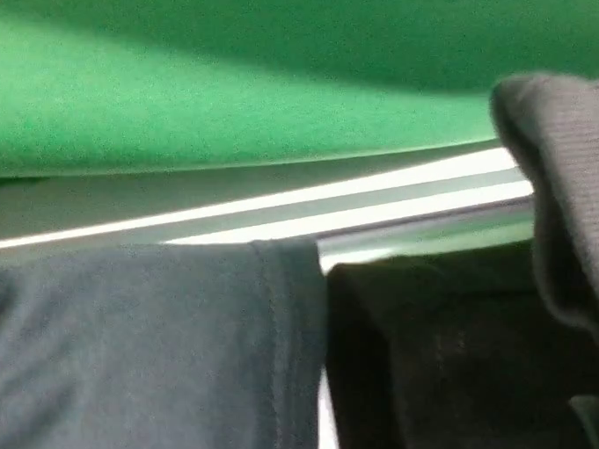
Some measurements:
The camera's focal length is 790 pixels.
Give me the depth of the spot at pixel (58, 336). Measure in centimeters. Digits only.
14.8

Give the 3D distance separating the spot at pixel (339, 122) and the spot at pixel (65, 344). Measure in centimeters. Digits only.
8.8

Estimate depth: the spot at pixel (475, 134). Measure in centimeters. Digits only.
22.2

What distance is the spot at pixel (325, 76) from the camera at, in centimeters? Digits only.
18.6

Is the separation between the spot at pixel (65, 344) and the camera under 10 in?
Yes

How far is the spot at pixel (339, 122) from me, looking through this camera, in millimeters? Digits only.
199

